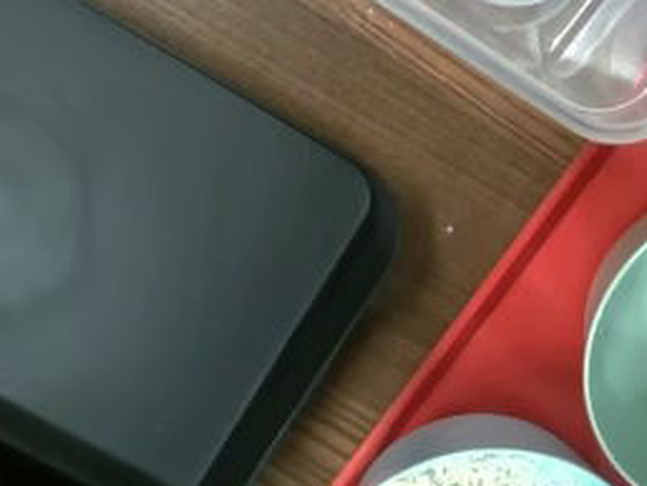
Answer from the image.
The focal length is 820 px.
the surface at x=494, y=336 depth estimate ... 310 millimeters
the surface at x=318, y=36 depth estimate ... 284 millimeters
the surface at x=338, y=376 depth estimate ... 319 millimeters
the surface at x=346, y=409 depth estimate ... 323 millimeters
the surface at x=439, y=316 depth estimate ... 310 millimeters
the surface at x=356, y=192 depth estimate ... 296 millimeters
